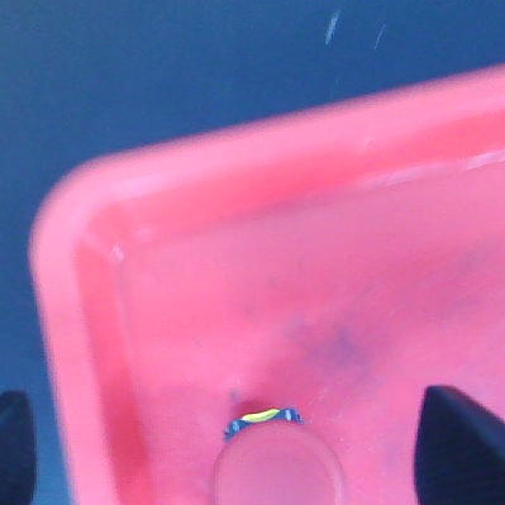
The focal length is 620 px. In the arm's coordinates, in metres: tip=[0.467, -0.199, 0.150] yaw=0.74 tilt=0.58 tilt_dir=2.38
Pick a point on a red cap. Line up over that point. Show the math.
Red cap: at (280, 494)
Where the gripper would land: (236, 420)
Error right in the picture ≈ 0.012 m
Error up in the picture ≈ -0.021 m
Picture right, in the arm's axes = (cos(yaw), sin(yaw)) = (cos(0.74), sin(0.74)) = (0.738, 0.674)
Picture up, in the arm's axes = (-sin(yaw), cos(yaw)) = (-0.674, 0.738)
Move = error right · picture right + error up · picture up = 0.012 · (0.738, 0.674) + (-0.021) · (-0.674, 0.738) = (0.023, -0.007) m
New position = tip + move = (0.467, -0.199) + (0.023, -0.007) = (0.490, -0.206) m
Length of the move = √(0.023² + (-0.007)²) = 0.024 m
Lined up before the move (within 0.02 m)? 0.024 ≥ 0.02, so no
